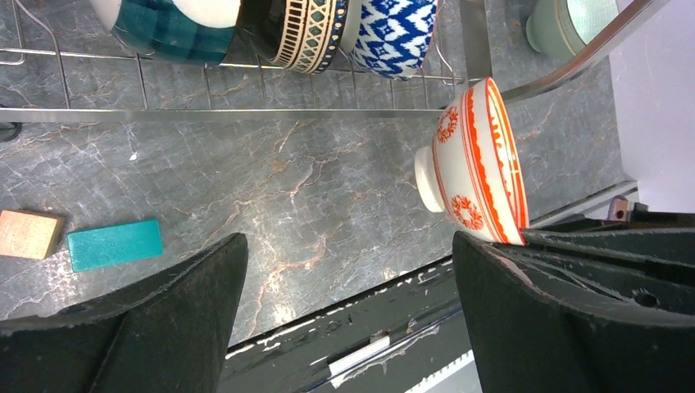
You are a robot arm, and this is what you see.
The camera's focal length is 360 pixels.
right shift needed to reach the glossy red-and-white patterned bowl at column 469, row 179? Reply YES or NO. YES
Forward distance along the gripper's axis, fingertips to the glossy red-and-white patterned bowl, in inches? 2.2 in
